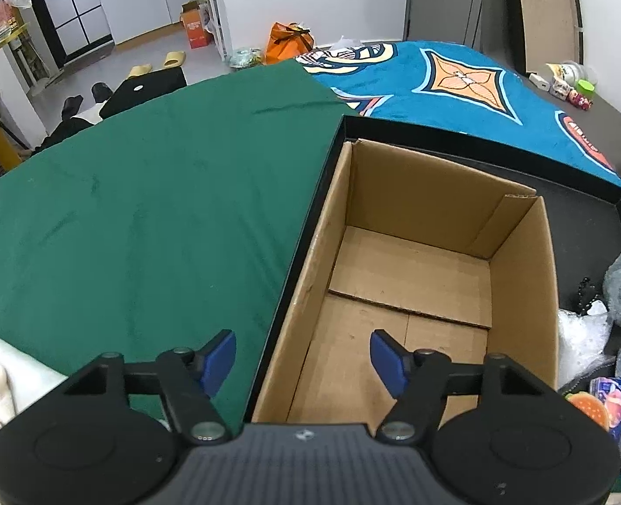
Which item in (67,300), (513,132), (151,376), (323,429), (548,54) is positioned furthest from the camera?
(548,54)

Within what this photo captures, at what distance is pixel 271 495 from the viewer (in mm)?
43

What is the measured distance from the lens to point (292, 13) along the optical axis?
1127mm

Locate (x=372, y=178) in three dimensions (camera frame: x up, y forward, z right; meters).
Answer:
(0.053, 0.227, 0.045)

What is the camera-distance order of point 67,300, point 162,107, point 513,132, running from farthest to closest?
point 162,107
point 513,132
point 67,300

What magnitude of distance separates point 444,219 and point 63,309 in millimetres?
377

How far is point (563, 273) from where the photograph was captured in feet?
0.831

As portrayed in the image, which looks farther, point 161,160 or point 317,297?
point 161,160

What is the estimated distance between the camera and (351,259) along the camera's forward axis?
26.2 cm

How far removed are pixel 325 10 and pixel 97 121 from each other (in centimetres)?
106.6

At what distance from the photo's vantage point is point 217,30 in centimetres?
128.3

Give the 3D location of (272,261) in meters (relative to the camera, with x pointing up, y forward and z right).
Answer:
(-0.008, 0.286, -0.033)

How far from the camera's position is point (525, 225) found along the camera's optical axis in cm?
19.9

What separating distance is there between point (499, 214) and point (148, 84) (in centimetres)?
116.9

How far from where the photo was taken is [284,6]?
1.090 meters

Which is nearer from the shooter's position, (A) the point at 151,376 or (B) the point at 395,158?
(A) the point at 151,376

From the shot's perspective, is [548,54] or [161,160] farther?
[548,54]

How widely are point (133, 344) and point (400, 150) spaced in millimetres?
264

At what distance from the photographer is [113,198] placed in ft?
1.148

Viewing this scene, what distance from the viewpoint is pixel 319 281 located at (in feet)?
0.656

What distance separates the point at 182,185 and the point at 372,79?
32.5 centimetres

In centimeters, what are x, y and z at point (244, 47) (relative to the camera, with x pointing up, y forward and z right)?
(88.4, 118.2, -28.0)

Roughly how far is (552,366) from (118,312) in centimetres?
33.9
